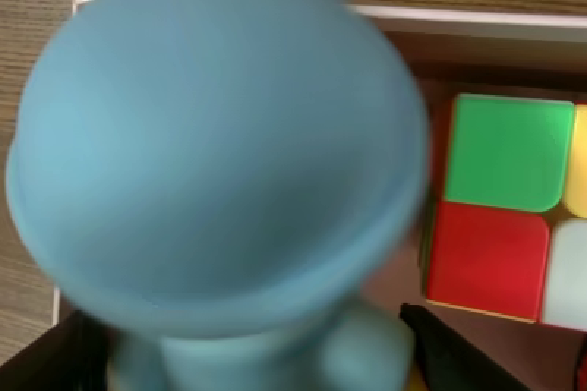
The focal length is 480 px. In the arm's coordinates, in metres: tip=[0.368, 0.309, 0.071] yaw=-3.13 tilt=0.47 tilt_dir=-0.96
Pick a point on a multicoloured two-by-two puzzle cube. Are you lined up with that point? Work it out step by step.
Multicoloured two-by-two puzzle cube: pixel (571, 180)
Spot straight below the gripper: (255, 324)
Gap right in the image: about 0.063 m
Gap up in the image: about 0.028 m
Image right, in the arm's axes = (cos(yaw), sin(yaw)) = (cos(-3.13), sin(-3.13)) = (-1.000, -0.012)
Image up, in the arm's axes = (-sin(yaw), cos(yaw)) = (0.012, -1.000)
Move = gap right * image right + gap up * image up = 0.063 * (-1.000, -0.012) + 0.028 * (0.012, -1.000) = (-0.063, -0.029) m
Goal = tip + move = (0.368, 0.309) + (-0.063, -0.029) = (0.305, 0.280) m
Length of the move = sqrt((-0.063)^2 + (-0.029)^2) = 0.069 m
Lined up (within 0.02 m)? 0.069 >= 0.02, so no
